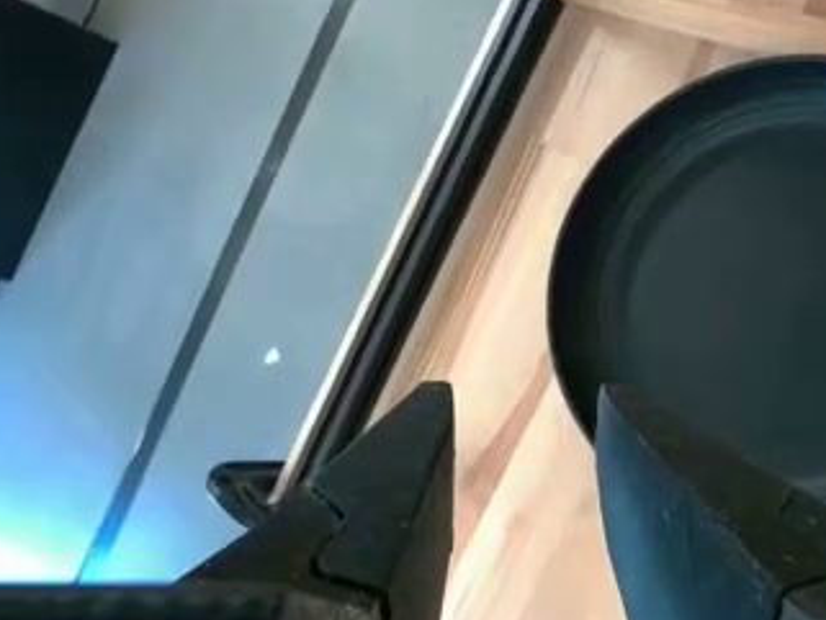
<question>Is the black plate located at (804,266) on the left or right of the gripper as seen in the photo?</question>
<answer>right</answer>
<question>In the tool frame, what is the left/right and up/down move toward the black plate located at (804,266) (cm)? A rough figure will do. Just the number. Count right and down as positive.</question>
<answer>[13, 6]</answer>
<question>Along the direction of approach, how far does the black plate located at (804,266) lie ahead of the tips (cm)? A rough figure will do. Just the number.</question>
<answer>23</answer>
